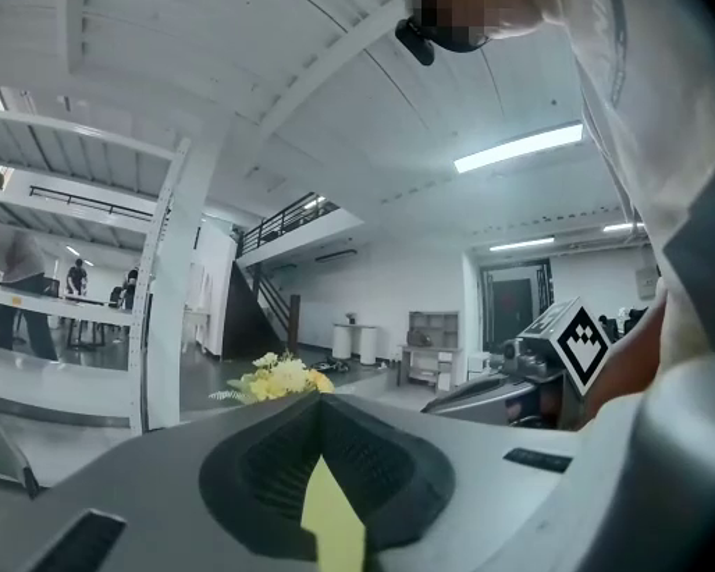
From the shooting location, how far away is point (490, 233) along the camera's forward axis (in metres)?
3.938

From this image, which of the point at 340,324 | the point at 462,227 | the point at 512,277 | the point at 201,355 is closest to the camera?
the point at 201,355

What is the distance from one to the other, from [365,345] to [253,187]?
22.511 ft

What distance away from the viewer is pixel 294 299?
4.111 metres

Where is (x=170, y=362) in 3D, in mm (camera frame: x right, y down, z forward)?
(-1179, 508, 985)

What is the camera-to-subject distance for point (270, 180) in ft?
21.164

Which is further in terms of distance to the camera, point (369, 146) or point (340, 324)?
point (340, 324)

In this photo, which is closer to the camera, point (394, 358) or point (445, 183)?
point (445, 183)

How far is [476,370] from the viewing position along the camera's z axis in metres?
3.344

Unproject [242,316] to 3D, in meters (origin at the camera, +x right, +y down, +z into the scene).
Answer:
(-2.647, 0.730, 4.385)

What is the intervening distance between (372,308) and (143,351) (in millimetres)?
3874

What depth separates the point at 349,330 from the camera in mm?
4405

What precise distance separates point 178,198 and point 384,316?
3.796 m

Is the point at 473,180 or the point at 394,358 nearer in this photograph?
the point at 473,180

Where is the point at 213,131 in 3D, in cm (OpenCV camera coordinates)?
(-116.8, -132.6, 126.6)

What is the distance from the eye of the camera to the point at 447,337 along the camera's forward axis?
3434 mm

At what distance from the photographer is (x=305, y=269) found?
5836 millimetres

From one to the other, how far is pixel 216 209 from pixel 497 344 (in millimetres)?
10535

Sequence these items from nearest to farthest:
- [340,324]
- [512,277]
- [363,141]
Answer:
[363,141] → [340,324] → [512,277]

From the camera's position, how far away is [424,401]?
2.771 metres

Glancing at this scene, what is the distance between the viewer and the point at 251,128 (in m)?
1.586

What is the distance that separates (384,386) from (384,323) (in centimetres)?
128.0

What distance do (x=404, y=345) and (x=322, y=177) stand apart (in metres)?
2.989
